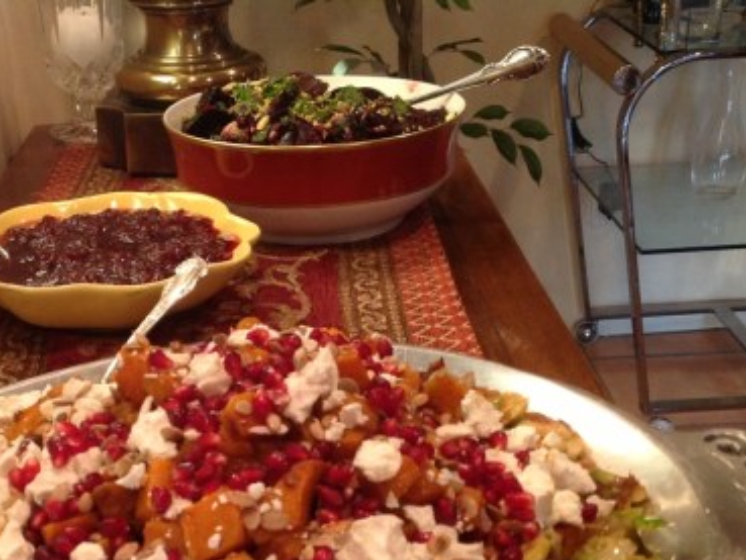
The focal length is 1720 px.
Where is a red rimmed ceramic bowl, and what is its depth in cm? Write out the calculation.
Location: (322, 172)
Endpoints: (180, 180), (451, 164)
Size in pixels = √((451 - 180)² + (180 - 164)²) = 271 px
Real size ≈ 22.0 cm
Distance from the camera = focal length × real size / size in pixels = 1720 × 22.0 / 271 = 139.6 cm
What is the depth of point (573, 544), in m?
0.980
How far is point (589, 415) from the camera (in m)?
1.070
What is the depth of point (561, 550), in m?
0.977
